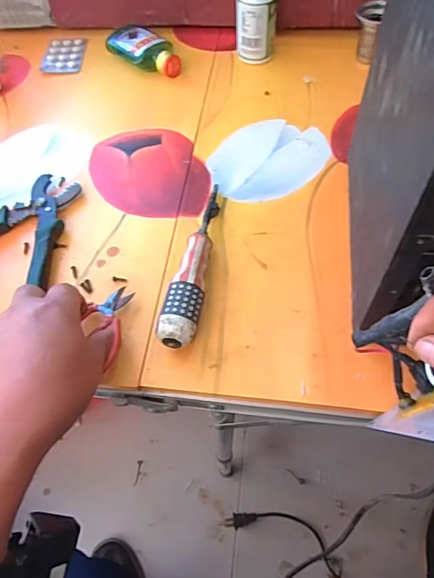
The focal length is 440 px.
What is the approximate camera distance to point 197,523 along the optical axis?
0.780m

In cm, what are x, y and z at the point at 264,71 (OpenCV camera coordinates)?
(6.3, -28.8, 57.5)

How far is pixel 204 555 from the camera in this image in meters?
0.754

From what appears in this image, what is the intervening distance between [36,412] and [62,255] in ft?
0.698

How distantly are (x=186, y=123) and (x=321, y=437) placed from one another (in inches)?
24.06

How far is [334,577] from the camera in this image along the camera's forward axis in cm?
70.7

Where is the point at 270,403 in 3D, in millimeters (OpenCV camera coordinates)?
(42, 91, 346)

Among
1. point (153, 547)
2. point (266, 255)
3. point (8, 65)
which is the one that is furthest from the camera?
point (153, 547)

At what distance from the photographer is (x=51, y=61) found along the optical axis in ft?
2.001

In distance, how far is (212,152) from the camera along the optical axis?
49.6 centimetres

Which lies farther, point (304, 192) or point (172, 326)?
point (304, 192)

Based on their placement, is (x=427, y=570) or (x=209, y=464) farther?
(x=209, y=464)

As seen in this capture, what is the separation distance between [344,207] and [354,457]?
1.763ft

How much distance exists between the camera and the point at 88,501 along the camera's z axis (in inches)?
32.19

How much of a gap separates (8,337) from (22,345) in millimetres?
13

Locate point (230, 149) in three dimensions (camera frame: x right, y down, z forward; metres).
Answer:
(0.015, -0.161, 0.499)

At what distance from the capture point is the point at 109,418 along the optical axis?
885mm

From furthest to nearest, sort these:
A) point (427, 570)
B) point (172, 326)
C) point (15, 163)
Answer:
point (427, 570) → point (15, 163) → point (172, 326)

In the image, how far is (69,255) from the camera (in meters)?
0.433

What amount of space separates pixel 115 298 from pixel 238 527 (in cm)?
56.9

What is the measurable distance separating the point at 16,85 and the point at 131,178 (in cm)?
25.7

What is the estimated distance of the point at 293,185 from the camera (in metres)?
0.464

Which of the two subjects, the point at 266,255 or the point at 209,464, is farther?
the point at 209,464
